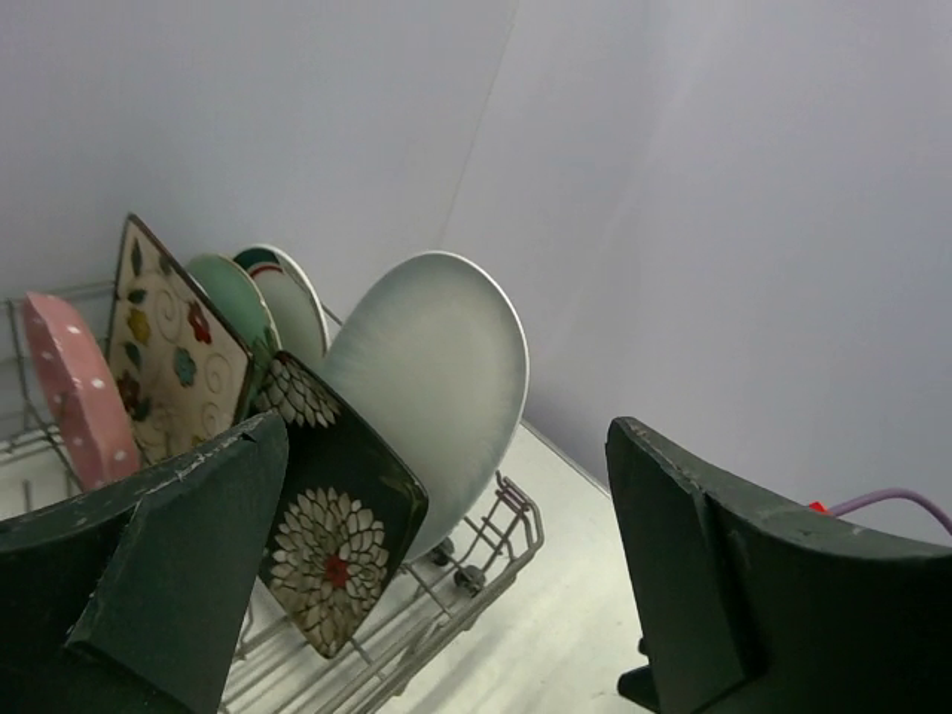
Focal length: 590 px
In this picture, the black floral plate at (351, 506) is left of the gripper or right?
Answer: left
After a 30 cm push forward along its pointing axis, is the end effector still shy of the pink dotted plate at (81, 393)? Answer yes or no.
Answer: no
Can you tell how far the large white oval plate at (427, 357) is from the camera? Measure in cm.
Answer: about 50.5 cm
I need to line up with the pink dotted plate at (81, 393). How far sideways? Measure in cm.
Answer: left by 26.1 cm
Does the cream floral square plate at (180, 365) lie closer than 80 cm to the tips of the claw? Answer yes or no.
Answer: yes
Would the black floral plate at (351, 506) remain out ahead of the end effector after it moves 9.7 cm forward? Answer yes or no.
Answer: yes
From the wrist camera view, is the large white oval plate at (427, 357) on the gripper's left side? Answer yes or no.
Answer: yes
